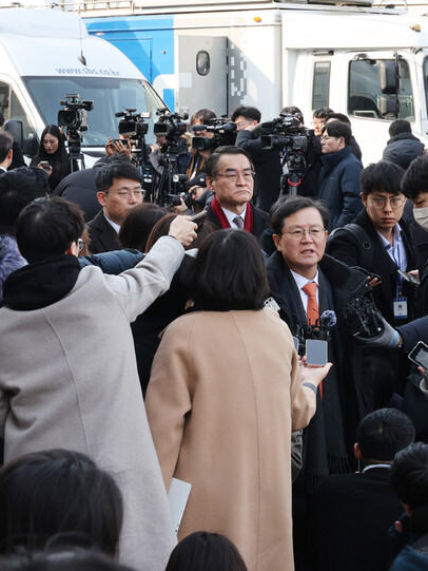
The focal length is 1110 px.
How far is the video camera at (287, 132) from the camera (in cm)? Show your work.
Edges: (257, 132), (311, 133)
True size ≈ 37.7 cm
Apparent size = √((311 - 257)² + (133 - 132)²) = 54 px
Distance = focal length · true size / apparent size = 1110 · 37.7 / 54 = 774.9 cm
